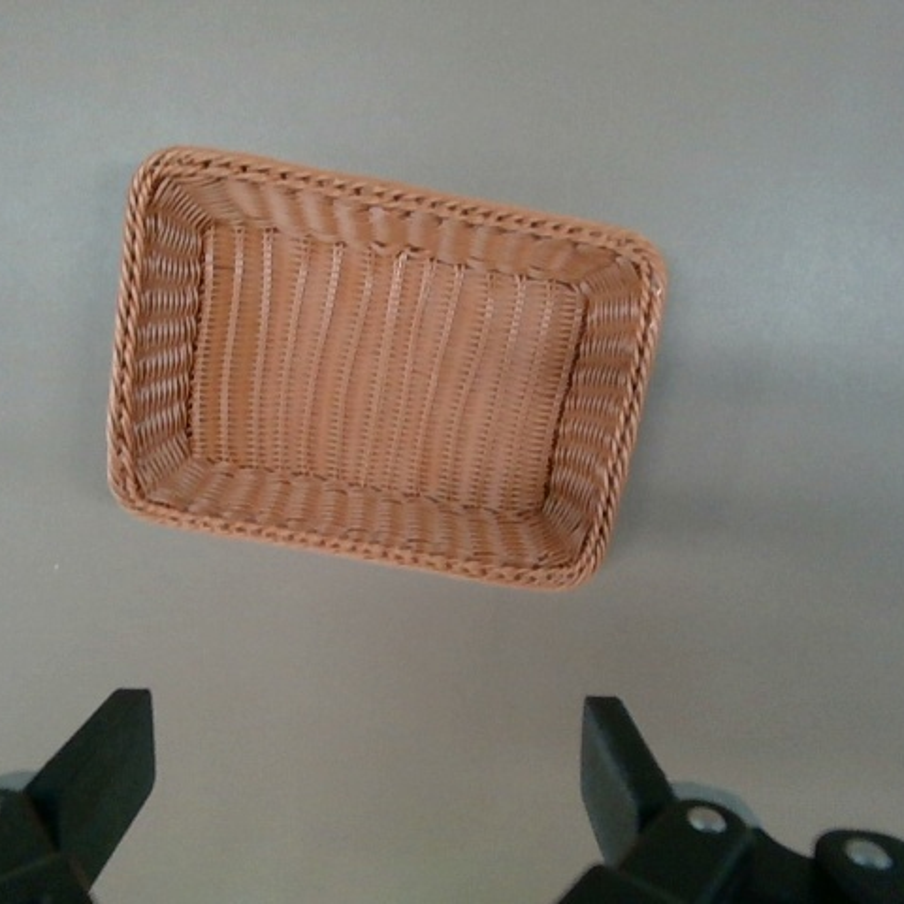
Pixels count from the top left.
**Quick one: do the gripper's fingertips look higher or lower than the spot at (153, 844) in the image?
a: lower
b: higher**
b

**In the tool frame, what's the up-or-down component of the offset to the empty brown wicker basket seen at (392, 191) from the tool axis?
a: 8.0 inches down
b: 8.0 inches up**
b

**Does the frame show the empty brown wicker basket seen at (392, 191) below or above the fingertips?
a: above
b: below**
a

